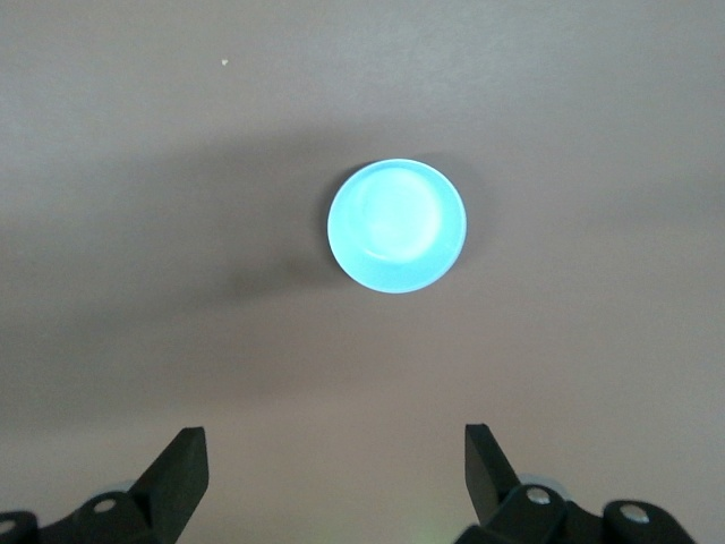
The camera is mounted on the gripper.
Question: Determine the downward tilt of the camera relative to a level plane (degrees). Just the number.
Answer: 69

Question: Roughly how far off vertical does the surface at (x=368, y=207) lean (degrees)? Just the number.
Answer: 87

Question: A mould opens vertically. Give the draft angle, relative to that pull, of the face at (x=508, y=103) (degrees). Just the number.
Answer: 90

